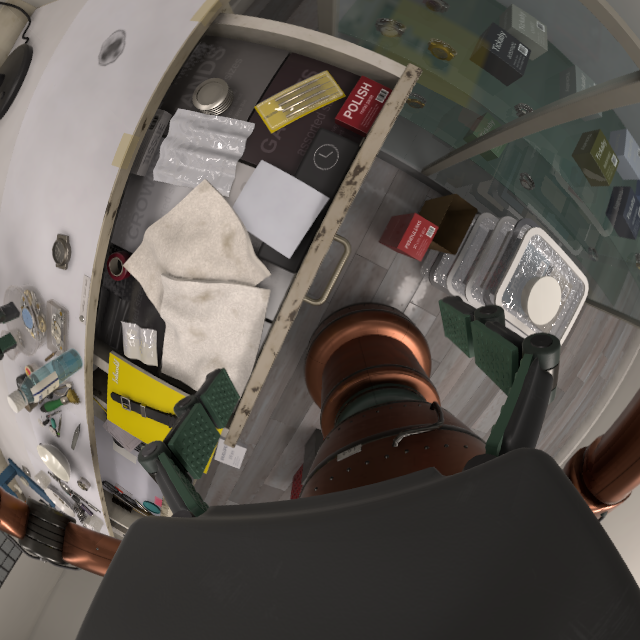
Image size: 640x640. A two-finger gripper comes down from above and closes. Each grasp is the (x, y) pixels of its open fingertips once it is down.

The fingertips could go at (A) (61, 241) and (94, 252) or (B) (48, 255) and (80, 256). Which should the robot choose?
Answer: B

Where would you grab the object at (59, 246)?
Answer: [[49, 246], [78, 256]]

